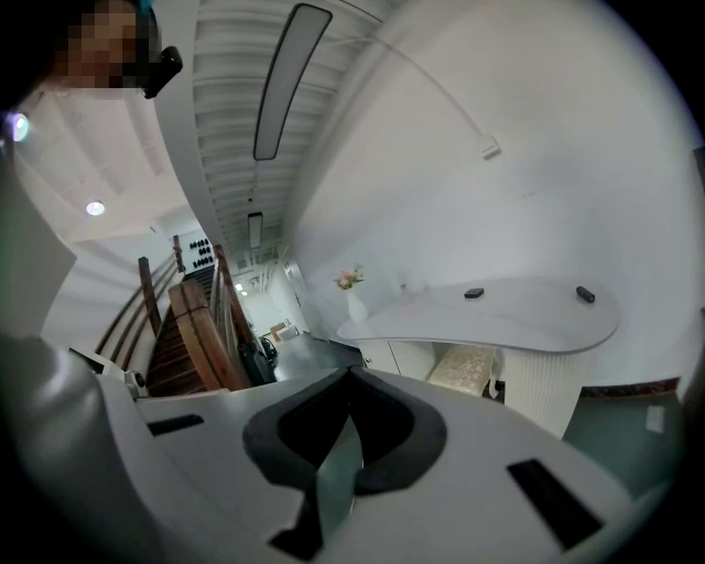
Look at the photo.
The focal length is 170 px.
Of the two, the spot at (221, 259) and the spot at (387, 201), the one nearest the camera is the spot at (387, 201).
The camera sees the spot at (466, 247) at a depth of seventy-four centimetres.
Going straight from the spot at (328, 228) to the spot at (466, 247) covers one hundred thirty-four centimetres.
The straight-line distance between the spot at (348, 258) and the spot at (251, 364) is one hundred seventy-two centimetres.
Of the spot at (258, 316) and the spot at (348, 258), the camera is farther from the spot at (258, 316).
